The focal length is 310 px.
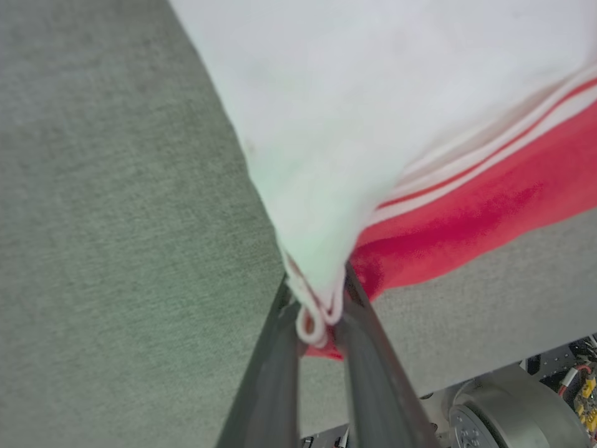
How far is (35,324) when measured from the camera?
107mm

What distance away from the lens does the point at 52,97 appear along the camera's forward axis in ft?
0.267

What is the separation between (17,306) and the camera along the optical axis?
0.104 meters

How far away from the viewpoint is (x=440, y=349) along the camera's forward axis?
0.452 feet

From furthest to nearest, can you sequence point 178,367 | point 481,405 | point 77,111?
point 481,405
point 178,367
point 77,111

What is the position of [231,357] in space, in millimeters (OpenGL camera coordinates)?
(-27, -52, -123)

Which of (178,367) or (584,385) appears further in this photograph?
(584,385)

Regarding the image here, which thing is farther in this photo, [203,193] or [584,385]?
[584,385]

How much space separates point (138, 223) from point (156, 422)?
9.0 centimetres

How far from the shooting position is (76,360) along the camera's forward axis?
0.115 metres

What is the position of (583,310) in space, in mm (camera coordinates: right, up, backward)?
(140, -43, -138)

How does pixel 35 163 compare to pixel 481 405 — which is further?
pixel 481 405

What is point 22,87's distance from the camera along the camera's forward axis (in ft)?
0.261

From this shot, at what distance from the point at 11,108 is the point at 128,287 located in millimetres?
61

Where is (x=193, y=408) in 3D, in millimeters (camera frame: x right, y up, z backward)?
(-44, -76, -130)

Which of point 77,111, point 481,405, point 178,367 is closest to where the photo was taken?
point 77,111

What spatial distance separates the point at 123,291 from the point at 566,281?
0.599 feet

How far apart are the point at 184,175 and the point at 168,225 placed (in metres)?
0.018

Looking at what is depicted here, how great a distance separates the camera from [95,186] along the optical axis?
93 millimetres

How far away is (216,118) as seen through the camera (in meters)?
0.087

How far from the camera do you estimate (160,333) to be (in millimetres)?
115

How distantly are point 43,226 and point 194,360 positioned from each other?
0.069 m

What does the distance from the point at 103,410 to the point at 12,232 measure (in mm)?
78
